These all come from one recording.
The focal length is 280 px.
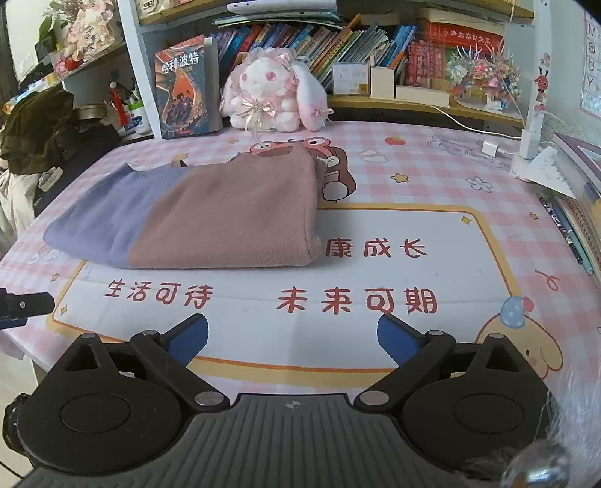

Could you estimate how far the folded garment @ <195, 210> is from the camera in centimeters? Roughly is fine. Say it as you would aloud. Thirty centimetres.
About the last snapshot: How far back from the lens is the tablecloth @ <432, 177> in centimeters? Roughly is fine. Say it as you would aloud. Thirty-five centimetres.
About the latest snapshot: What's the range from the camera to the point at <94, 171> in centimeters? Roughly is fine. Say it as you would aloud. Fifty-eight centimetres.
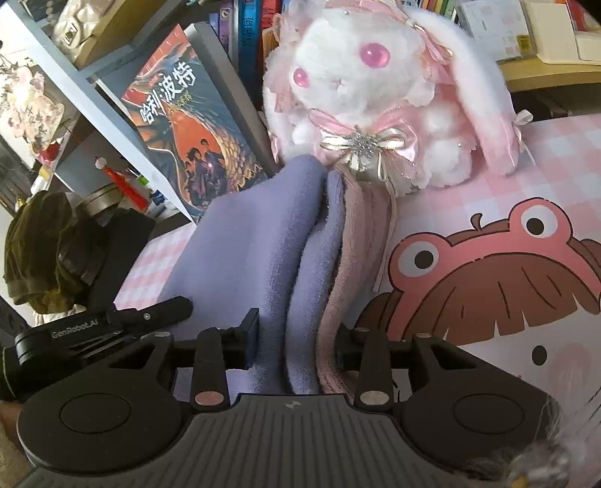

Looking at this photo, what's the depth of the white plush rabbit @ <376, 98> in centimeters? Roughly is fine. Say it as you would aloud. Sixteen centimetres.
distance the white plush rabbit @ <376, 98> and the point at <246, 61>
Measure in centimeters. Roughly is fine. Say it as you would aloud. Twenty-one centimetres.
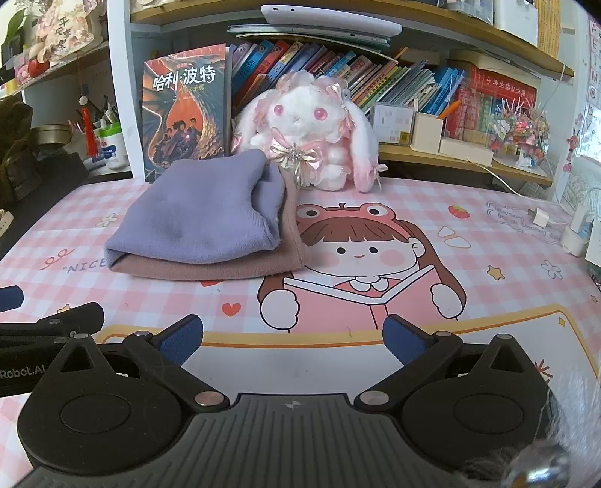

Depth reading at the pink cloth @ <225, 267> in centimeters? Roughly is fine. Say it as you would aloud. Twenty-six centimetres.
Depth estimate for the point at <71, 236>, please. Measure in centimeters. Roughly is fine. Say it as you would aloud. Thirty-four centimetres.
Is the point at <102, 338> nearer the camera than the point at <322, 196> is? Yes.
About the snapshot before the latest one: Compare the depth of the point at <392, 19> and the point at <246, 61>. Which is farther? The point at <246, 61>.
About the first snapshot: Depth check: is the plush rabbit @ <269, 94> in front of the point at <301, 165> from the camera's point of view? No.
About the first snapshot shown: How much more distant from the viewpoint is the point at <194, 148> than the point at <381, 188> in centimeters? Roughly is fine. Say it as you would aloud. Nineteen centimetres.
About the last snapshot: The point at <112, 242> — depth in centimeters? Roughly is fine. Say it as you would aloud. Twenty-four centimetres.
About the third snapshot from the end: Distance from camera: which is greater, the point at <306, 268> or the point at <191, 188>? The point at <191, 188>.
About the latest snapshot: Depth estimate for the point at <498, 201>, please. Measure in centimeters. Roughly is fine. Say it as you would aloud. Forty-two centimetres.
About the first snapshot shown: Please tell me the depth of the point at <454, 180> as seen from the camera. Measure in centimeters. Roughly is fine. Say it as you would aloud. Thirty-four centimetres.
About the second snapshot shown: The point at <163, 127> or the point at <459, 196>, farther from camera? The point at <163, 127>.
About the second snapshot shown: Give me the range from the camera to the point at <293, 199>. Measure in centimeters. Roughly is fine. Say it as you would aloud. Nineteen centimetres.
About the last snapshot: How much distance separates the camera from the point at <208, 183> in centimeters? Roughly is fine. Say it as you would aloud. Thirty-three centimetres.
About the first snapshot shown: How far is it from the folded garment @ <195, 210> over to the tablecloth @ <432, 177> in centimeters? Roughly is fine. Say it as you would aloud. Thirty-two centimetres.
